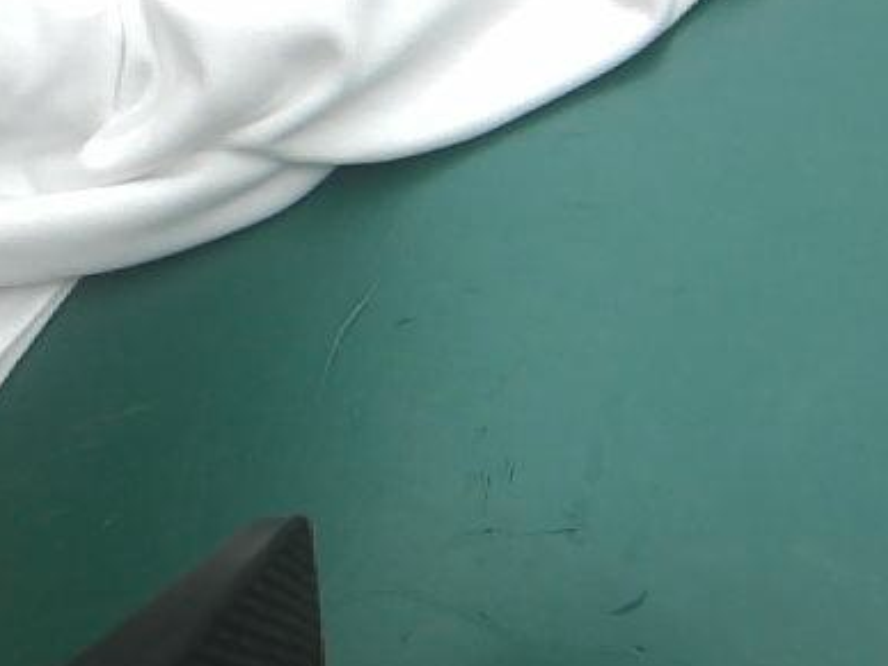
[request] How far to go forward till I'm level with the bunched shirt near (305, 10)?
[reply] Still 16.8 centimetres.
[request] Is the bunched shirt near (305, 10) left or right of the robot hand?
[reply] Left, judging by the image.
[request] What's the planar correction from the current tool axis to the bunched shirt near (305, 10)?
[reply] Shift 7.0 centimetres to the left and 4.3 centimetres up.
